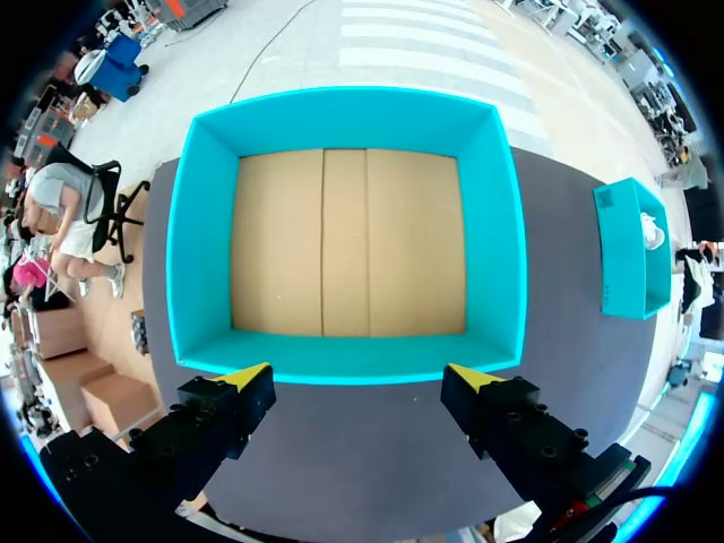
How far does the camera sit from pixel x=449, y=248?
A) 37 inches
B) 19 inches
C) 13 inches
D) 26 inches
C)
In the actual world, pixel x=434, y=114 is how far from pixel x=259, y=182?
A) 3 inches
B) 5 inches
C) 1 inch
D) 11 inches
D)
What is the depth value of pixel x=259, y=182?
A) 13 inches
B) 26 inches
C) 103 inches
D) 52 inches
A)
